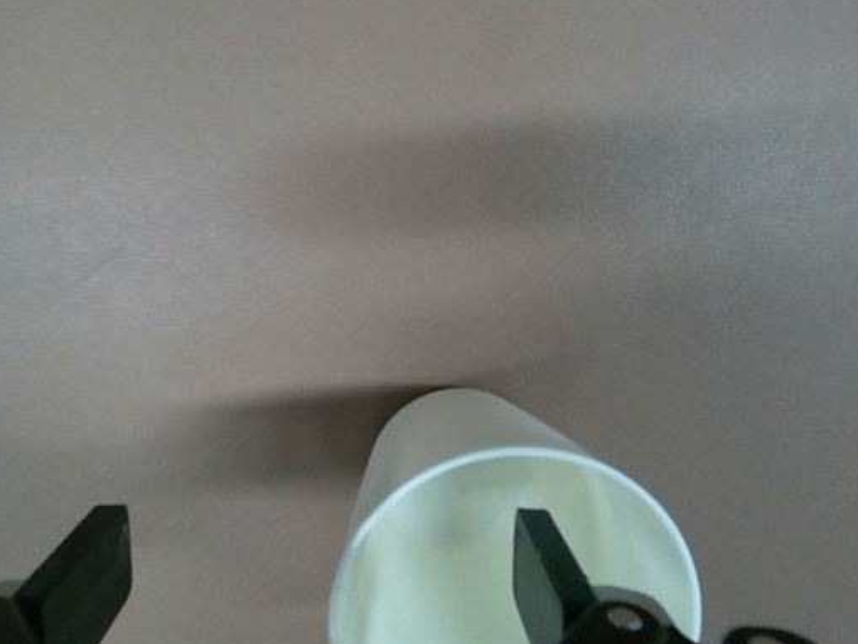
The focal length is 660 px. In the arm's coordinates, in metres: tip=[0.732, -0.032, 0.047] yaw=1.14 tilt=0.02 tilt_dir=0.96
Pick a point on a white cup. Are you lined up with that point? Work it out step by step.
White cup: at (422, 622)
Where the gripper would land: (328, 472)
Offset right in the image ≈ 0.026 m
Offset up in the image ≈ -0.027 m
Image right, in the arm's axes = (cos(yaw), sin(yaw)) = (cos(1.14), sin(1.14)) = (0.418, 0.909)
Image up, in the arm's axes = (-sin(yaw), cos(yaw)) = (-0.909, 0.418)
Move = offset right * image right + offset up * image up = 0.026 * (0.418, 0.909) + (-0.027) * (-0.909, 0.418) = (0.035, 0.012) m
Target = tip + move = (0.732, -0.032) + (0.035, 0.012) = (0.767, -0.020) m
Distance to move = sqrt(0.035^2 + 0.012^2) = 0.037 m
Lined up (within 0.02 m)? 0.037 >= 0.02, so no
